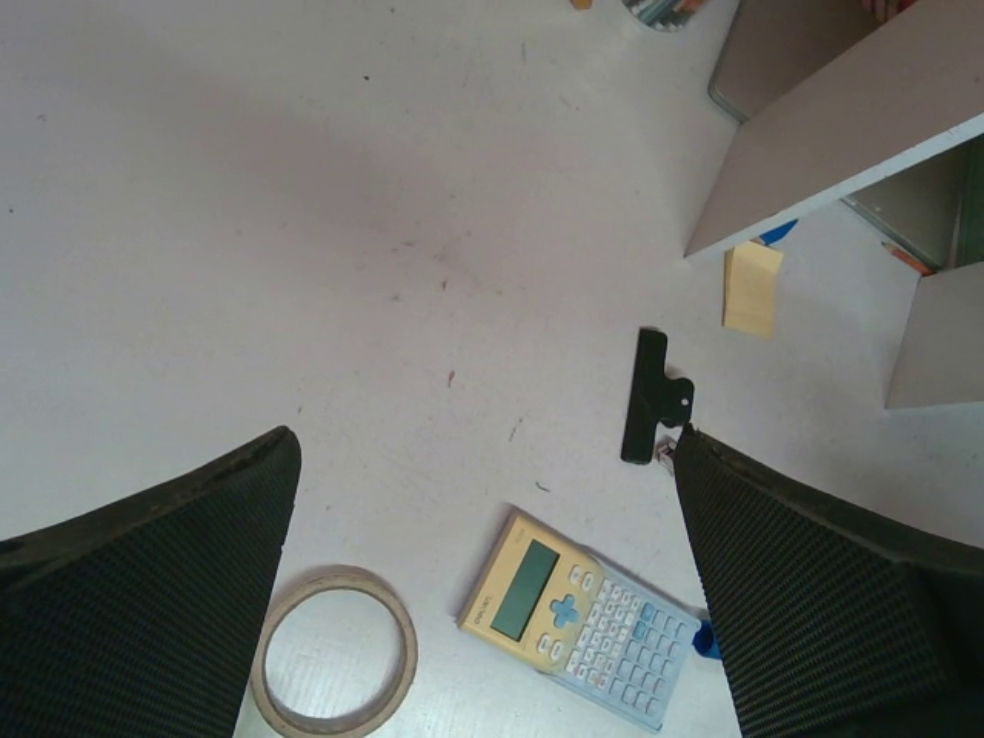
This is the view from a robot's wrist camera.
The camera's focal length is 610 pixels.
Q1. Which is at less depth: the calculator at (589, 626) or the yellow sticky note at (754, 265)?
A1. calculator

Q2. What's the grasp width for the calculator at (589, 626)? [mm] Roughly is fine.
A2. 78

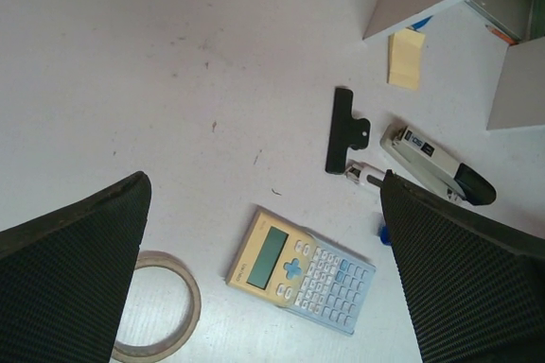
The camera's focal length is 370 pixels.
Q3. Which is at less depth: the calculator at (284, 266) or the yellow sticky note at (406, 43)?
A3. calculator

